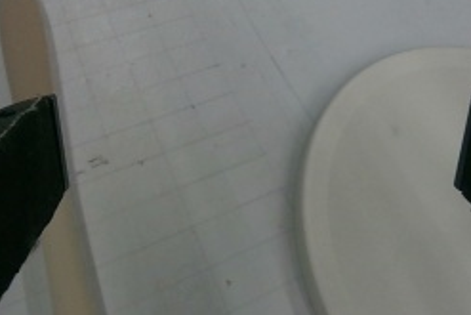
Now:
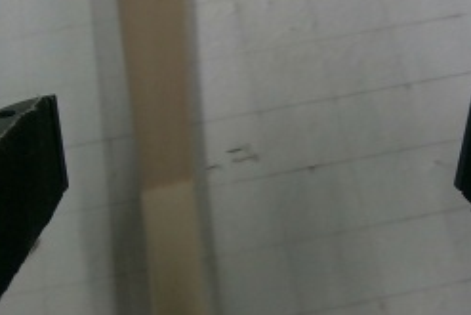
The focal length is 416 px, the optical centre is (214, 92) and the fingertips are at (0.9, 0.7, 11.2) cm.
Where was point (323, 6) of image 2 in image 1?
[139, 72]
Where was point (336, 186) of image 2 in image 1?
[157, 170]
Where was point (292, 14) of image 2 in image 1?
[121, 79]
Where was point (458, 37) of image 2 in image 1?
[219, 76]
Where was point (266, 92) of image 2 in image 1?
[109, 124]
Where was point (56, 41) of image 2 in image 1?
out of view
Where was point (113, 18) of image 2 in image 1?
[7, 97]
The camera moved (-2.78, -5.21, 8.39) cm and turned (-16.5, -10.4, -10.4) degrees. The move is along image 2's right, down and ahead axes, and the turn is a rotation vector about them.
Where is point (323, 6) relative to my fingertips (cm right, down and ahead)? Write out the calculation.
Same point in image 1: (139, 72)
Lens distortion: small
Corrected for the turn = (139, 72) rotated by (16.5, 10.4, 10.4) degrees = (230, -59)
Parallax in x = 230 - 323 = -93 px
Pixels from centre = 230 - 214 = 16 px
Depth = (focal length * move right - pixels from centre * move ahead) / parallax = (416 * (-2.78) - 16 * 8.39) / (-93) = (-1156.48 - 134.24) / (-93) = -1290.72 / (-93) = 13.9 cm
Right of the camera = (x - centre x) * depth / focal length = (323 - 214) * 13.9 / 416 = 3.6 cm
Down from the camera = (y - centre y) * depth / focal length = (6 - 92) * 13.9 / 416 = -2.9 cm
From the fingertips = (right, down, depth) - fingertips = (3.6, -2.9, 13.9) - (0.9, 0.7, 11.2) = (2.7, -3.6, 2.7) cm
Between the fingers? no
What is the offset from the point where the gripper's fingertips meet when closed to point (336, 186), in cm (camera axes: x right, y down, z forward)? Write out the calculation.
Same point in image 1: (157, 170)
Lens distortion: small
Corrected for the turn = (157, 170) rotated by (16.5, 10.4, 10.4) degrees = (231, 45)
Parallax in y = 45 - 186 = -141 px
Pixels from centre = 45 - 92 = -47 px
Depth = (focal length * move down - pixels from centre * move ahead) / parallax = (416 * (-5.21) - (-47) * 8.39) / (-141) = (-2167.36 - (-394.33)) / (-141) = -1773.03 / (-141) = 12.6 cm
Right of the camera = (x - centre x) * depth / focal length = (336 - 214) * 12.6 / 416 = 3.7 cm
Down from the camera = (y - centre y) * depth / focal length = (186 - 92) * 12.6 / 416 = 2.8 cm
From the fingertips = (right, down, depth) - fingertips = (3.7, 2.8, 12.6) - (0.9, 0.7, 11.2) = (2.8, 2.1, 1.4) cm
Between the fingers? no
